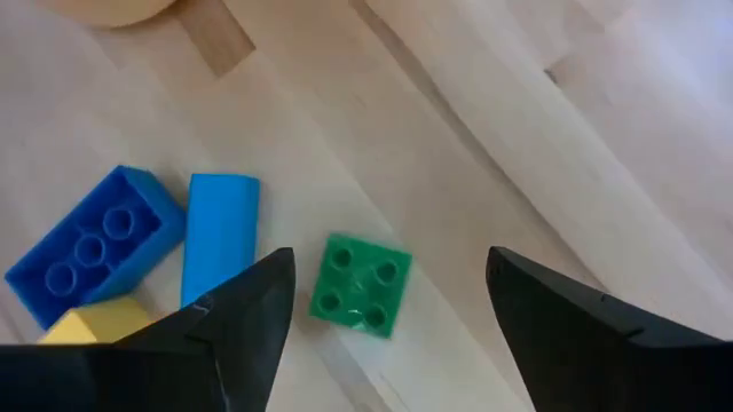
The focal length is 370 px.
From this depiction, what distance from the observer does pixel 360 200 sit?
15.7 centimetres

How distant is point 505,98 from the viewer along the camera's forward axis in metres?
0.15

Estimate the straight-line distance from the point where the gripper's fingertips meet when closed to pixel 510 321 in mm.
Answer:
32

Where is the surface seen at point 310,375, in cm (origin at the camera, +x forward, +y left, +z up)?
(15.3, 2.2, -7.1)

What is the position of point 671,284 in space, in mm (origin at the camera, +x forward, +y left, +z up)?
(142, -118, -31)

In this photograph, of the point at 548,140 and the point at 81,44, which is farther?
the point at 81,44

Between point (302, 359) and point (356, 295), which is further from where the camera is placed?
point (302, 359)

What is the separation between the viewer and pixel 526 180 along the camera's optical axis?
0.15 m

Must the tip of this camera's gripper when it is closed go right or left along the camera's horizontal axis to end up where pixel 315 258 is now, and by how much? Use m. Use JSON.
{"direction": "left", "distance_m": 0.031}

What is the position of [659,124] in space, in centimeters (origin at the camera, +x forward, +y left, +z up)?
(14.6, -11.7, 3.2)

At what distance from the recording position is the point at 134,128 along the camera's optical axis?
16.9 cm

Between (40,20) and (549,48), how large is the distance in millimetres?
236

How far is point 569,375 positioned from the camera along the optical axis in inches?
2.84

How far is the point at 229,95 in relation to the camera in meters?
0.17

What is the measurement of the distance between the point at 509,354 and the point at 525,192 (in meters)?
0.06

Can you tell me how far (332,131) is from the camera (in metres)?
0.16

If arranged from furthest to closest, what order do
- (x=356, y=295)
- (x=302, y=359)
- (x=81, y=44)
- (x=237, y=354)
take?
(x=81, y=44) > (x=302, y=359) > (x=356, y=295) > (x=237, y=354)

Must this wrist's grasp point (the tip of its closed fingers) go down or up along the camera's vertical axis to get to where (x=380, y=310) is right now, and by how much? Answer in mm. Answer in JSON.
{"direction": "down", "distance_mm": 20}

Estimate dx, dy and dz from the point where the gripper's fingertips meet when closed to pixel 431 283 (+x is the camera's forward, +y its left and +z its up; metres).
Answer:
(0.042, -0.016, -0.014)

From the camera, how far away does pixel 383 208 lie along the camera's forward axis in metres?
0.15

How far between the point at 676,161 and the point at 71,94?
26.5cm

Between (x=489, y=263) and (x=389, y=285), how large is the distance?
0.04 metres

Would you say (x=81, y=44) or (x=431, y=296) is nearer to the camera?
(x=431, y=296)

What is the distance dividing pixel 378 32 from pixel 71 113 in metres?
0.15

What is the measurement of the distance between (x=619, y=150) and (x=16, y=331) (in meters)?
0.27

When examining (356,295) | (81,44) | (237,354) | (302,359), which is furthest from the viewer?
(81,44)

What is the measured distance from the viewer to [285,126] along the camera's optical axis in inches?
6.39
